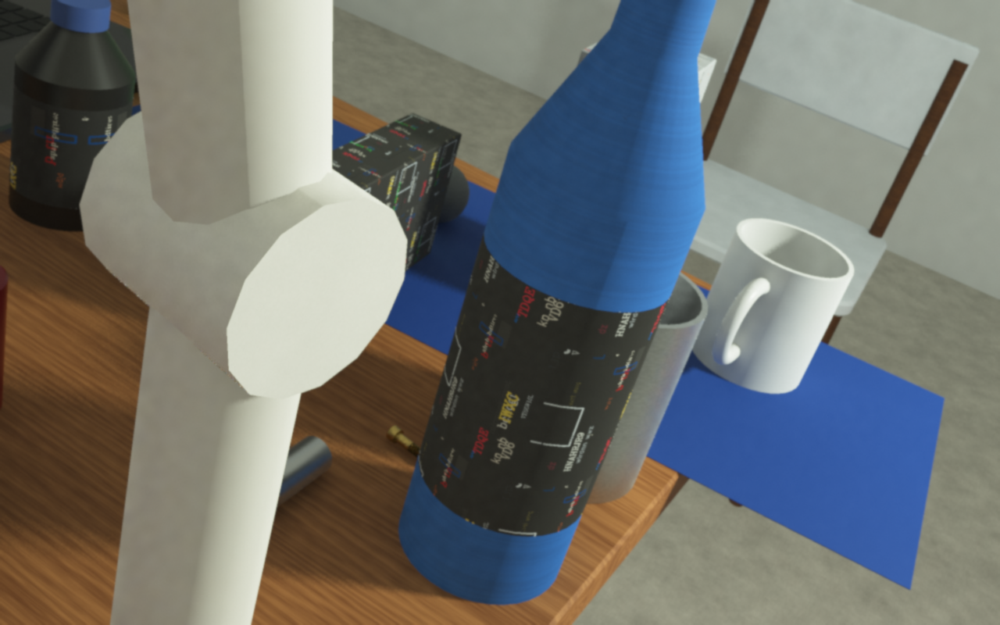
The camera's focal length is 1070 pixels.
<question>Distance from the bolt at 402,440 to the mug at 771,304? [centimeters]</question>
<answer>25.1 cm</answer>
<question>Estimate the camera's range to the bottle at 65,112. [centimeters]</question>
<answer>57.9 cm</answer>
<question>How much distance separates the camera from the bolt at 402,440? [centimeters]</question>
<answer>52.7 cm</answer>
